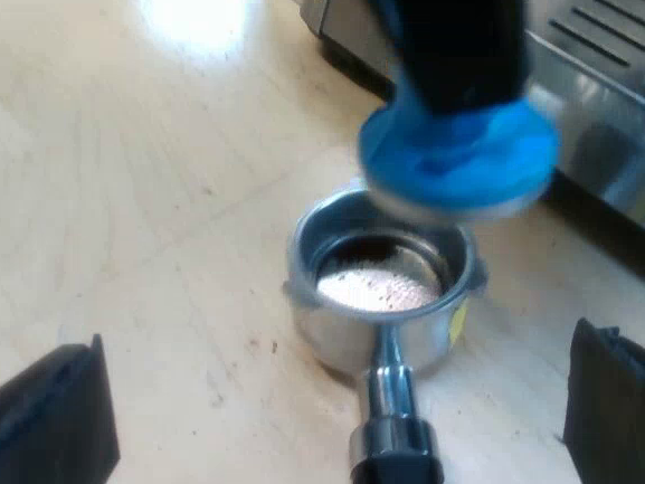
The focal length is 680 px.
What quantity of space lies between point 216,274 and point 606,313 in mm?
144

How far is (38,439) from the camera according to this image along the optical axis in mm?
83

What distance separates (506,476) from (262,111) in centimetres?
19.0

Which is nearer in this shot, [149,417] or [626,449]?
[626,449]

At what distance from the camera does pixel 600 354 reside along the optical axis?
9.9 centimetres

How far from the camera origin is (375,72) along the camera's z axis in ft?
1.02

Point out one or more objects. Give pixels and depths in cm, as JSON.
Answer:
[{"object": "espresso machine", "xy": [612, 102], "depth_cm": 24.2}, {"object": "metal holder", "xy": [382, 286], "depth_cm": 24.2}, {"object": "tamper", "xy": [461, 158], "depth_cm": 16.1}]

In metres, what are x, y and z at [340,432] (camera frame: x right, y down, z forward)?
(0.006, 0.060, 0.214)

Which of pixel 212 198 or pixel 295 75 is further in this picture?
pixel 295 75

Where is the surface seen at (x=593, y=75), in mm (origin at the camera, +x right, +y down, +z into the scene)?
(99, -61, 250)

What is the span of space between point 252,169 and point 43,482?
21.3 centimetres

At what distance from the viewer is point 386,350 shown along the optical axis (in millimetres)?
202

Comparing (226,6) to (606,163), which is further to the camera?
(226,6)

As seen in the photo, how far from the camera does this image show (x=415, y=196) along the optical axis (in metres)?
0.16

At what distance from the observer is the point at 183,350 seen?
0.23m

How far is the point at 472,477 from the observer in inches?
8.13

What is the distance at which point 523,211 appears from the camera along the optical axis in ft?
0.92

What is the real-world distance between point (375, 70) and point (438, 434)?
0.552 ft
